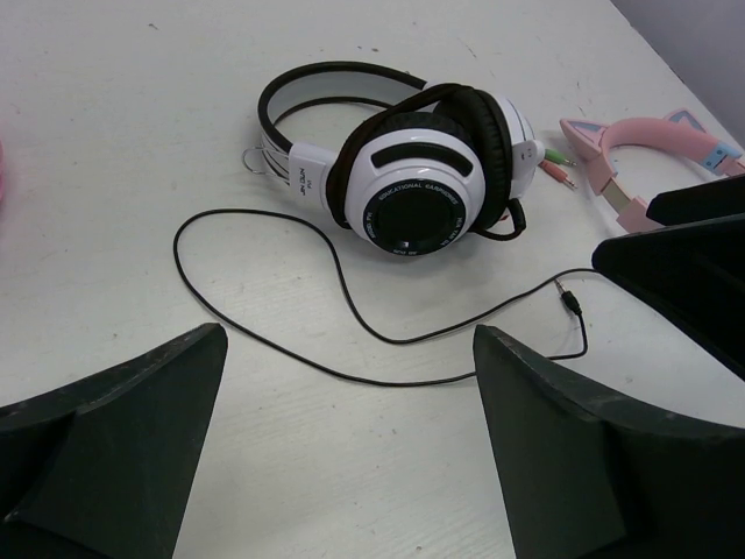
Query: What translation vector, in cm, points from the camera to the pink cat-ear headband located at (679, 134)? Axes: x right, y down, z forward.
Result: (32.2, -15.3, 46.2)
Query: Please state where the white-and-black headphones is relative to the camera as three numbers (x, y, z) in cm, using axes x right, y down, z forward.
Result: (4.0, -6.7, 27.3)
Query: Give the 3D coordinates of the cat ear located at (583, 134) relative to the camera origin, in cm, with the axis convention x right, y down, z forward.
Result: (20.6, -14.0, 42.5)
